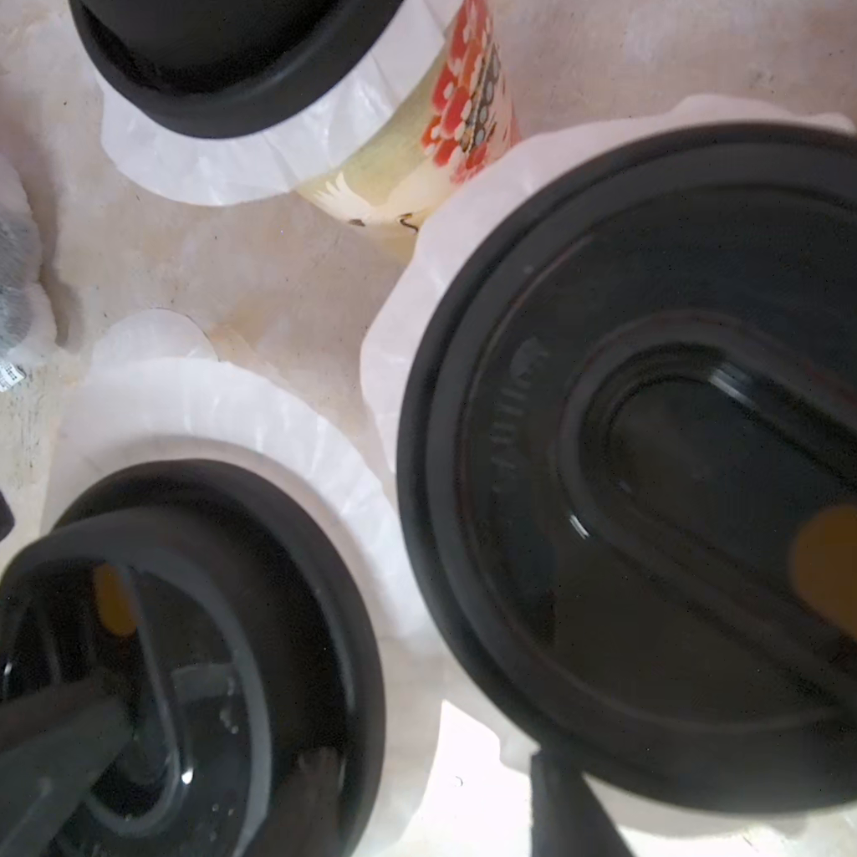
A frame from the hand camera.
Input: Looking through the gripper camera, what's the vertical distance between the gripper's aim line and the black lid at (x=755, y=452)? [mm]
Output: Up 59 millimetres.
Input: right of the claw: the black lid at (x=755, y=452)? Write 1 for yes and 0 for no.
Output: 1
